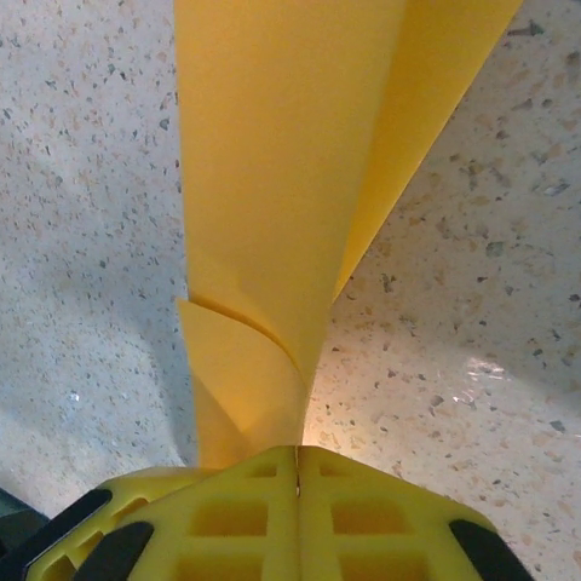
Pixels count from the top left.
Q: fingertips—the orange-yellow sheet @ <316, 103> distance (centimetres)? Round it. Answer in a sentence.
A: The separation between the fingertips and the orange-yellow sheet @ <316, 103> measures 8 cm.
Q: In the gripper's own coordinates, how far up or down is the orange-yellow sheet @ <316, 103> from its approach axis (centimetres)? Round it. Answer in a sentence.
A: In the end effector's frame, the vertical correction needed to align with the orange-yellow sheet @ <316, 103> is 6 cm up.
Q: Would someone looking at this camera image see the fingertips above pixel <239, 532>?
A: Yes.
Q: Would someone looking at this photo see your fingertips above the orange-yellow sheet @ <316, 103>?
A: No.
